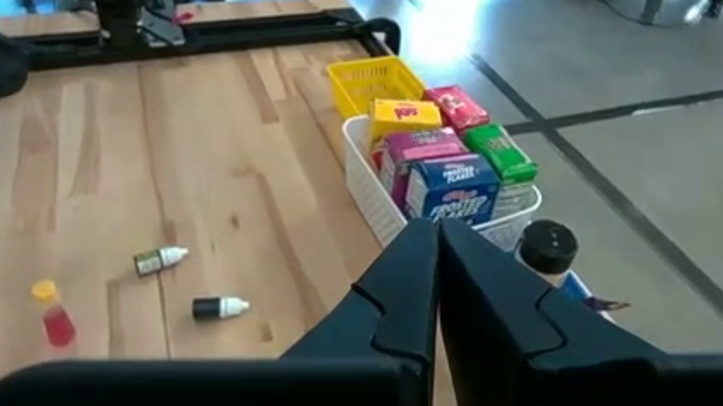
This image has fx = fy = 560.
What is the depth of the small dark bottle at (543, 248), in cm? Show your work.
Real size ≈ 4.2 cm
Opposite edges: (523, 238), (570, 261)
Size in pixels = √((570 − 523)² + (261 − 238)²) = 52 px
Distance = focal length × real size ÷ size in pixels = 560 × 4.2 ÷ 52 = 45.2 cm
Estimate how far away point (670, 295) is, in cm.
167.5
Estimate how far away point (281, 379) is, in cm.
3.5
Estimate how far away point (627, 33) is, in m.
3.122
